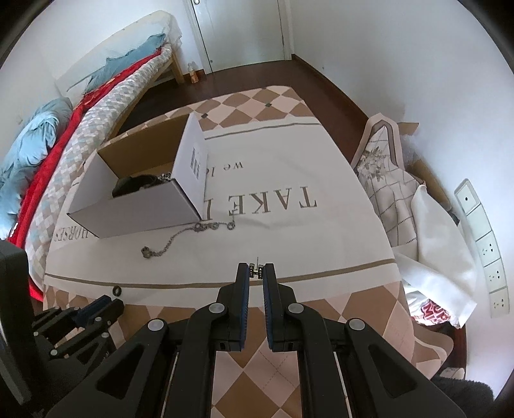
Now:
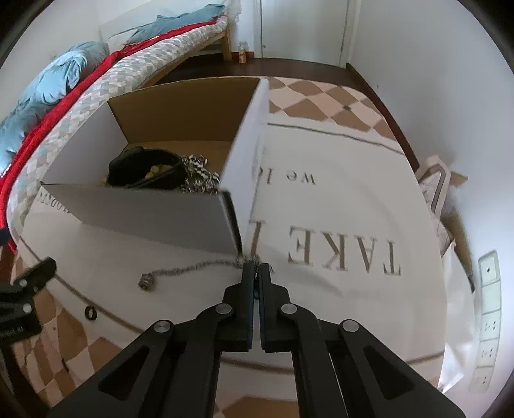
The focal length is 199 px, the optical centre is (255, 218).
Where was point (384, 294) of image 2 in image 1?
[304, 221]
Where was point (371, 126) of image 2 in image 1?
[288, 112]
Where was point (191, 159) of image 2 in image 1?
[163, 176]
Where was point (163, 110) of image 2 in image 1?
[138, 149]
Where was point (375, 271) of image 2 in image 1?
[292, 208]
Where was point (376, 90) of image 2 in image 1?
[322, 71]
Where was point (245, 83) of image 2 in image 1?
[180, 120]
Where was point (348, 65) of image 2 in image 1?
[293, 55]
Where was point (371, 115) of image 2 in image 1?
[290, 103]
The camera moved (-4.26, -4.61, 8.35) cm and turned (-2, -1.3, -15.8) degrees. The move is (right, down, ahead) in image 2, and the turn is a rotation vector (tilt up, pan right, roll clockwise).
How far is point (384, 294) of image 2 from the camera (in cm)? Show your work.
In image 1: (304, 221)
Lens distortion: too large to triangulate
Estimated depth ≈ 11.7 cm
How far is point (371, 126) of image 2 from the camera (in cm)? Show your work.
In image 1: (288, 112)
Lens distortion: too large to triangulate
Estimated depth ≈ 21.2 cm
